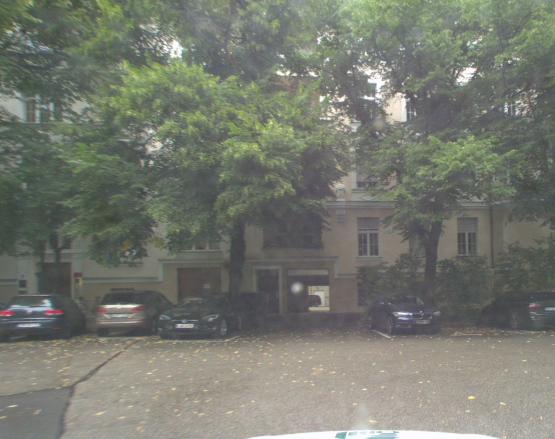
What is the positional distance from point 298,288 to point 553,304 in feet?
72.1

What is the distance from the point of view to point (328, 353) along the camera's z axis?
859 cm

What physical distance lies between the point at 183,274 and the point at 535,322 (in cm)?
1869

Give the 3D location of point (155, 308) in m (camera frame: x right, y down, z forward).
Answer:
(-4.13, 3.14, 14.75)

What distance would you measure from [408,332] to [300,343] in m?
4.12

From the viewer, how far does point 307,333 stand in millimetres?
13812

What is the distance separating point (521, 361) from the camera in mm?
6316

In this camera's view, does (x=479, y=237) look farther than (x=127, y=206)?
Yes

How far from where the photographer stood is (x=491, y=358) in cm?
684

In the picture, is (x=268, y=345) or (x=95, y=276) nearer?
(x=268, y=345)

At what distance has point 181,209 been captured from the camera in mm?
12209

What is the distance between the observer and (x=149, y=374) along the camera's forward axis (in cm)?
726

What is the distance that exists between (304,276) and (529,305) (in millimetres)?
14963

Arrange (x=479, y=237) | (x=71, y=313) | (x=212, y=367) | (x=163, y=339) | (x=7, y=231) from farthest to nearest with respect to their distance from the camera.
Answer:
(x=479, y=237) > (x=7, y=231) > (x=71, y=313) > (x=163, y=339) > (x=212, y=367)

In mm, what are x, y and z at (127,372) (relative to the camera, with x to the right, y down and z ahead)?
(-2664, 2776, 7626)

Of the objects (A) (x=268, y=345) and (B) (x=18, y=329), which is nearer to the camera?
(A) (x=268, y=345)

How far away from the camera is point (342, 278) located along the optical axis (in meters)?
22.7

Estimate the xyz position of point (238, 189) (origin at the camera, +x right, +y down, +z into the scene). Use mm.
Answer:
(-913, -734, 11197)

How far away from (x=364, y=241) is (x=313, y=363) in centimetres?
1954

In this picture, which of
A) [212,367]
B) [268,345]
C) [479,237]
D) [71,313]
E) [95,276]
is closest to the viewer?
[212,367]

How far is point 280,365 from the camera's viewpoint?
24.2ft

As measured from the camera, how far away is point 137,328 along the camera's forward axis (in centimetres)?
1381

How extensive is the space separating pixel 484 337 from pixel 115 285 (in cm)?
2030
